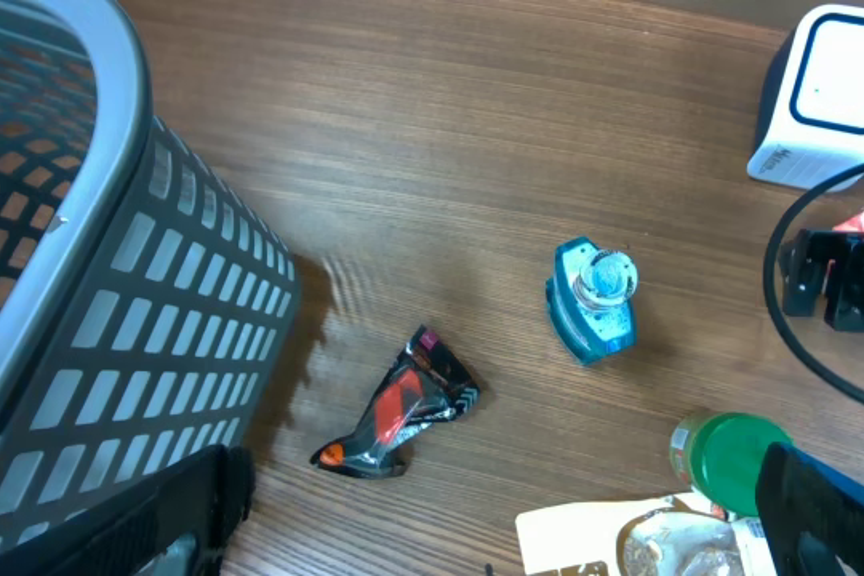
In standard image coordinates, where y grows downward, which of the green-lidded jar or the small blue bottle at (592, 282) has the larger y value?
The green-lidded jar
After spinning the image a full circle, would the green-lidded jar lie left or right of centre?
Right
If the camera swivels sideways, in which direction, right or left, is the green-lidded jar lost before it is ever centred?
Left
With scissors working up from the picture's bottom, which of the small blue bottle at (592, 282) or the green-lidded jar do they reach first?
The green-lidded jar
